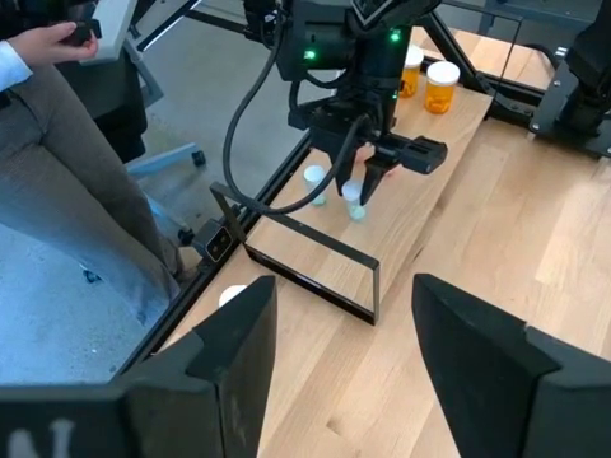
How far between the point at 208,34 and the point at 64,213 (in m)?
1.71

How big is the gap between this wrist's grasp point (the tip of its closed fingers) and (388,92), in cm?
34.9

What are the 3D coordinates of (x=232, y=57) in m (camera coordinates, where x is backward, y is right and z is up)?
(-2.118, -0.379, 0.888)

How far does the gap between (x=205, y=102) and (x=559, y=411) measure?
82.14 inches

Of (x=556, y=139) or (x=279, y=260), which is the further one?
(x=556, y=139)

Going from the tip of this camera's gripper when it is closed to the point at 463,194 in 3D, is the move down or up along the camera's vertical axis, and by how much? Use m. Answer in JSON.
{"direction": "up", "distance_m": 0.070}

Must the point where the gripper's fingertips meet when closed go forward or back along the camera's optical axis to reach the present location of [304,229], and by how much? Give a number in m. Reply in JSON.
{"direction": "forward", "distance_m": 0.297}

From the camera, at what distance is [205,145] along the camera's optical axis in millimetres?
1836

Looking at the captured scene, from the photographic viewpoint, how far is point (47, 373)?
4.568ft

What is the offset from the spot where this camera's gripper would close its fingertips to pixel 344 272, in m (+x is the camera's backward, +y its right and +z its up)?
(-0.412, 0.038, -0.038)

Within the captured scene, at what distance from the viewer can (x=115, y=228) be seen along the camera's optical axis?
1.03m

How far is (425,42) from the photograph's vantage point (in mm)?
759

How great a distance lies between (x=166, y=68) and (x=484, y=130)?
193.2 centimetres

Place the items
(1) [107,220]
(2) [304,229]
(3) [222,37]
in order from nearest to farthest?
(2) [304,229], (1) [107,220], (3) [222,37]

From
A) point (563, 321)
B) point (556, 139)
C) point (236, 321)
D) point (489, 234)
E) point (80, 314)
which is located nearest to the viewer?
point (236, 321)

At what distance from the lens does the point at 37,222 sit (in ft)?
2.81

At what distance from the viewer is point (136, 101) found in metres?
1.16

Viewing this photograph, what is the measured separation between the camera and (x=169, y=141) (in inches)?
73.67

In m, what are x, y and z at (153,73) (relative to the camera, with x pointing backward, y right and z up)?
(-2.144, -0.799, 0.819)

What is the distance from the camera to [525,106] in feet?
2.12

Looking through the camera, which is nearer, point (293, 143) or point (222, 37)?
point (293, 143)

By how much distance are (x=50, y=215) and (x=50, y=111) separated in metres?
0.21

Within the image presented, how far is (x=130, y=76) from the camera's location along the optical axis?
46.01 inches

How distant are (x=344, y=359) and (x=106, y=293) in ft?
4.20

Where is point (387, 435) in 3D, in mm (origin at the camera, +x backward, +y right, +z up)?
(-464, 93, -234)

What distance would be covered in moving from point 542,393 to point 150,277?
1210mm

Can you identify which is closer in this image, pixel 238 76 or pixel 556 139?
pixel 556 139
